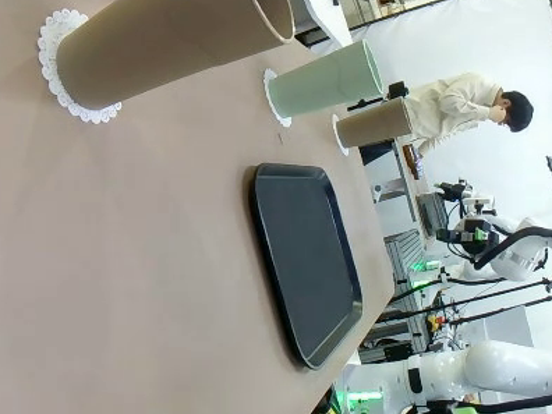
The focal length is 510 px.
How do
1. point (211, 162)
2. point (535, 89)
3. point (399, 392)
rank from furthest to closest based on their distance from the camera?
1. point (535, 89)
2. point (399, 392)
3. point (211, 162)

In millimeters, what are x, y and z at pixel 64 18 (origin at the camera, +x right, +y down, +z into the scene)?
(-162, -145, 347)

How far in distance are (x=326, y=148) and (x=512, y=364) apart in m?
0.589

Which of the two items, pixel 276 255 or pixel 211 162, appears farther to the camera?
pixel 276 255

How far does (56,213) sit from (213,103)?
296 millimetres

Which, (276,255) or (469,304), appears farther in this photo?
(469,304)

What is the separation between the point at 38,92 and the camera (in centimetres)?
30.7

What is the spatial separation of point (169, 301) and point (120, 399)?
99 millimetres

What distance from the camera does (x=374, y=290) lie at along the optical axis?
1.092 meters

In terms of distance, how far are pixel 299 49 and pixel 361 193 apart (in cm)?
40.8

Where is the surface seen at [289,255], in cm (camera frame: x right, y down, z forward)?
(1.7, 6.2, 64.5)

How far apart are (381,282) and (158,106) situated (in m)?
0.865

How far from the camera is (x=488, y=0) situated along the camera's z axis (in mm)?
3210

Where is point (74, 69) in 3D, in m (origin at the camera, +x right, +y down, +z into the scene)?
(-0.140, -0.096, 0.323)

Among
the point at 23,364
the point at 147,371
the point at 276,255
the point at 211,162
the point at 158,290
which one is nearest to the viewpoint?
the point at 23,364

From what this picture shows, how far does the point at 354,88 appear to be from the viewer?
2.327 feet

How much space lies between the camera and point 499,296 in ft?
8.913

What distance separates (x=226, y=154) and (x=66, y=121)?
0.818 feet

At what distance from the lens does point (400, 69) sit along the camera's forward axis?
11.277 ft

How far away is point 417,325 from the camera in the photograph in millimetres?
2498

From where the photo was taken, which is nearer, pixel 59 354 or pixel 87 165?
pixel 59 354

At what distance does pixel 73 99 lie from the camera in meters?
0.338

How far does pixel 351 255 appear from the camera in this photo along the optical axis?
89.9 cm
